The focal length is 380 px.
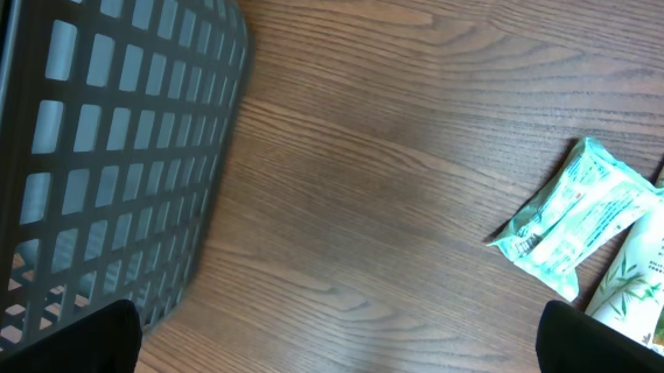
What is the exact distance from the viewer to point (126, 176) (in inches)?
9.73

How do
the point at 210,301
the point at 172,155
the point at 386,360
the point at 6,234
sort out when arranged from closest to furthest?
the point at 6,234 < the point at 172,155 < the point at 386,360 < the point at 210,301

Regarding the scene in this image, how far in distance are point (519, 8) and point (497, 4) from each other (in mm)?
19

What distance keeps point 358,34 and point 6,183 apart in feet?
0.990

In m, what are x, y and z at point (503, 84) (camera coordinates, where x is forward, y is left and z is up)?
(0.339, -0.154, 0.092)

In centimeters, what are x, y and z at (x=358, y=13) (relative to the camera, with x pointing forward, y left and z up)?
(36.4, -2.6, 16.6)

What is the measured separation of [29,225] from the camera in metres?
0.181

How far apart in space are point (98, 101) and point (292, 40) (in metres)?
0.226

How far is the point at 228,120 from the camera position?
382 mm

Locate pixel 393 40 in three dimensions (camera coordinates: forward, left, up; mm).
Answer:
(359, -59, 139)

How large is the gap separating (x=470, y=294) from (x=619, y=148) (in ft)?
0.598

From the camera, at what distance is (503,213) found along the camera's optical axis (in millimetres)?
351

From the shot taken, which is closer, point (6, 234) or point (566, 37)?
point (6, 234)

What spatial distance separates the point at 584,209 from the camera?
309 millimetres

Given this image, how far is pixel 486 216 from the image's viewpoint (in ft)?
1.164

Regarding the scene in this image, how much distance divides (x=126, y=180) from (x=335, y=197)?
0.198 meters

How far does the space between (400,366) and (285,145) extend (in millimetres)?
260

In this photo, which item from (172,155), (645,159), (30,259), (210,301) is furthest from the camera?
(210,301)

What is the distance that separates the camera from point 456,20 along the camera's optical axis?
34.4cm

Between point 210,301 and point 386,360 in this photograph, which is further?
point 210,301

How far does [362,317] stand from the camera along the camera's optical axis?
0.396m

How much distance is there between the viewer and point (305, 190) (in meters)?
0.396
